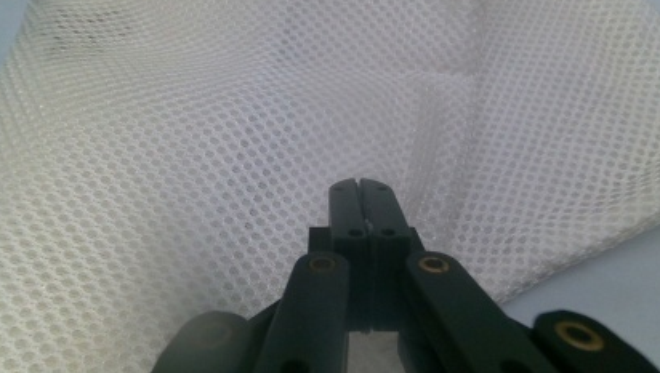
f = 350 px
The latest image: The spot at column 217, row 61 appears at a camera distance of 16.3 cm.
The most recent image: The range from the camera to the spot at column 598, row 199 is 9.7 cm.
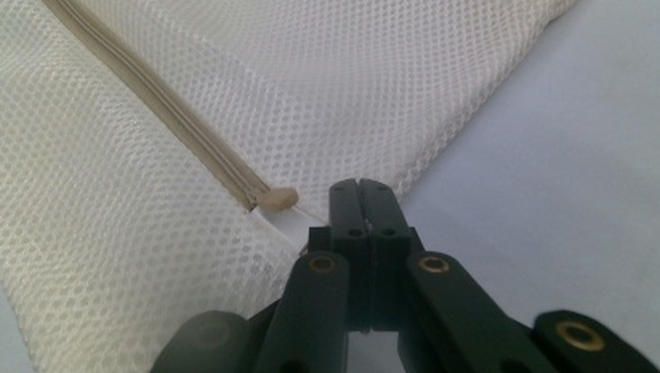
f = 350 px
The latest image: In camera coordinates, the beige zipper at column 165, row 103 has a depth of 16.4 cm.
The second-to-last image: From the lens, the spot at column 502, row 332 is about 5.2 cm away.
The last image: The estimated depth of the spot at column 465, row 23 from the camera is 17.8 cm.
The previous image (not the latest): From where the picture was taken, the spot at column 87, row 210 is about 10.9 cm away.
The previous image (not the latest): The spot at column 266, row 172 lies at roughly 12.1 cm from the camera.
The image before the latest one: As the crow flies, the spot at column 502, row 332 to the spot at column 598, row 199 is 6.9 cm.
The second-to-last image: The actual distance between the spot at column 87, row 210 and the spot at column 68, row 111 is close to 6.6 cm.
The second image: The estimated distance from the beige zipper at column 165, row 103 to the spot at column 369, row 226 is 12.9 cm.
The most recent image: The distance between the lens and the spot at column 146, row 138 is 14.1 cm.
